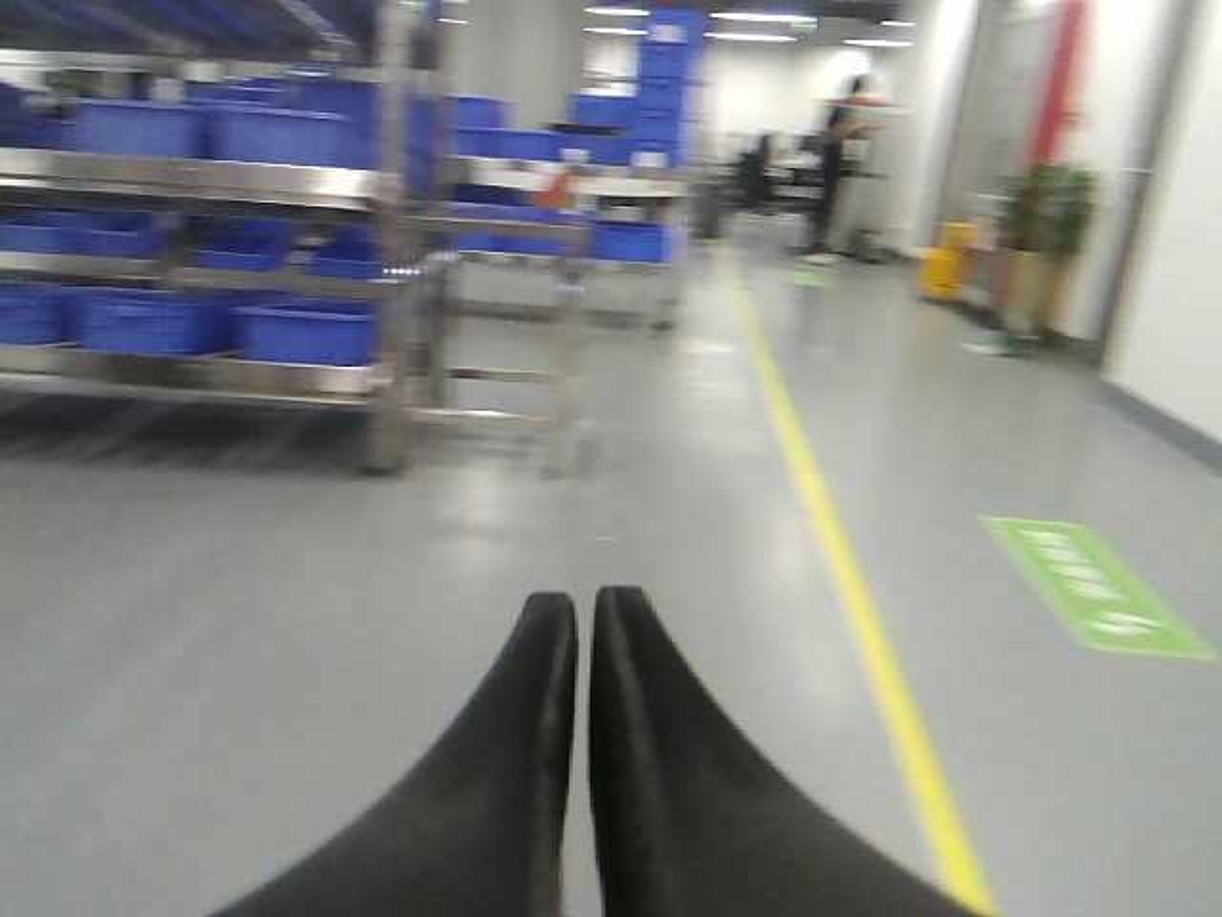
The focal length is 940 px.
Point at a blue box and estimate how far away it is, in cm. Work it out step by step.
Pixel: (319, 333)
Edge pixels: (237, 329), (372, 334)
Span in the image = sqrt((372 - 237)**2 + (334 - 329)**2) = 135 px
Actual span ~ 37.3 cm
Depth = focal length * actual span / span in the image = 940 * 37.3 / 135 = 259.7 cm
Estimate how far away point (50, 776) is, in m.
1.47
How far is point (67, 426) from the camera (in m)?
3.08
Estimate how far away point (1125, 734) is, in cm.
175.3
